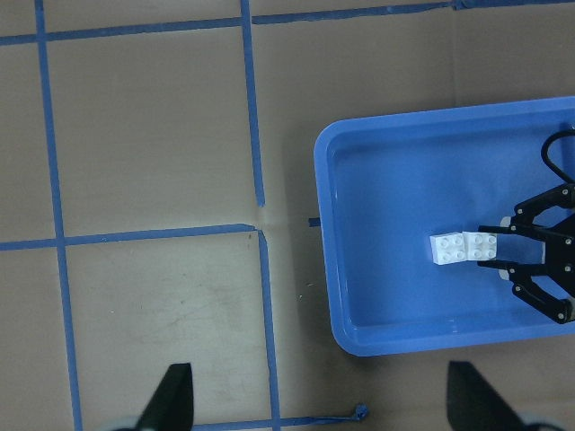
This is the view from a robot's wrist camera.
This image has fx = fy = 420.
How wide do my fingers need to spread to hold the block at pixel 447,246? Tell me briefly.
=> Edge to edge, the block at pixel 447,246 spans 36 mm.
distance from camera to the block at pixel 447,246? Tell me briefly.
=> The block at pixel 447,246 has a depth from the camera of 474 mm.
